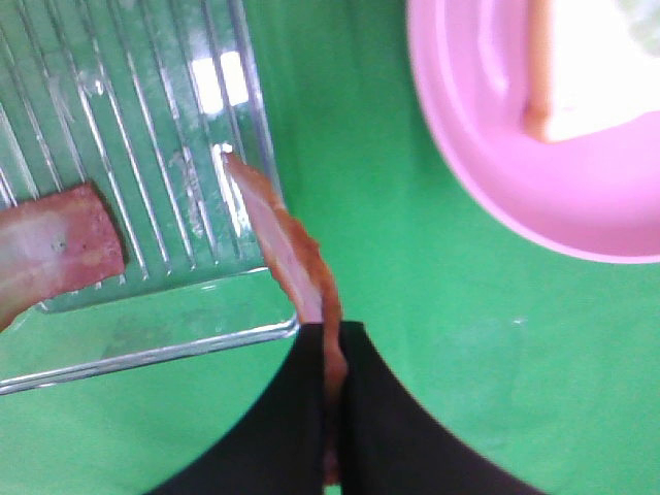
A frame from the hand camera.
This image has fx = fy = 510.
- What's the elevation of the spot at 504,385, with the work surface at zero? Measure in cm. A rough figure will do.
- roughly 0 cm
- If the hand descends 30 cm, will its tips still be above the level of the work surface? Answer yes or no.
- no
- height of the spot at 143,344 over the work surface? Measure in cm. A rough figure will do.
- roughly 4 cm
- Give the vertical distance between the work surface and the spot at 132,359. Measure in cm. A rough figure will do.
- roughly 5 cm
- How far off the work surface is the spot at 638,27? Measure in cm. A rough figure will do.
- roughly 3 cm
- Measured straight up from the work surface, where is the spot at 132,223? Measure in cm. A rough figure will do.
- roughly 0 cm
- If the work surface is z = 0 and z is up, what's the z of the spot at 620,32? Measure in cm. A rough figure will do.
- roughly 3 cm
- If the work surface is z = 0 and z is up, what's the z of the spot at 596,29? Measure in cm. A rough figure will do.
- roughly 3 cm
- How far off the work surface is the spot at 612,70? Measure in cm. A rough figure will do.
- roughly 3 cm
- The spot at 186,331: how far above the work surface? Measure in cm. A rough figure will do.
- roughly 4 cm
